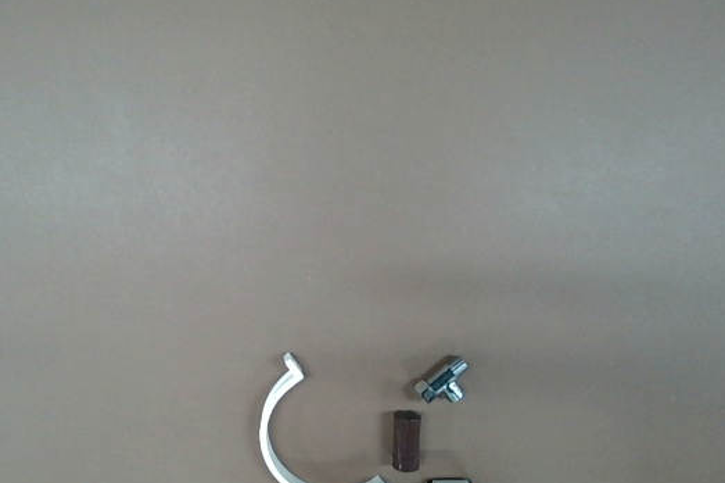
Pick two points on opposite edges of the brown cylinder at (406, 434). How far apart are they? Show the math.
Physical span: about 6.5 cm
Edge pixels: (405, 471), (407, 411)
Span in the image = sqrt((407 - 405)^2 + (471 - 411)^2) = 60 px
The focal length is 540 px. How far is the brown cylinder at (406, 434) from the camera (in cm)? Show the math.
Distance from the camera = focal length * physical span / span in the image = 540 * 6.5 / 60 = 58.5 cm
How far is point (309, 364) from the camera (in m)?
0.58
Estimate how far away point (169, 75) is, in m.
0.52
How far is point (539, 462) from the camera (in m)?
0.61
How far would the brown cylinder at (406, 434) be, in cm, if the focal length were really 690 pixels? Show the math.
Distance from the camera = focal length * physical span / span in the image = 690 * 6.5 / 60 = 74.8 cm
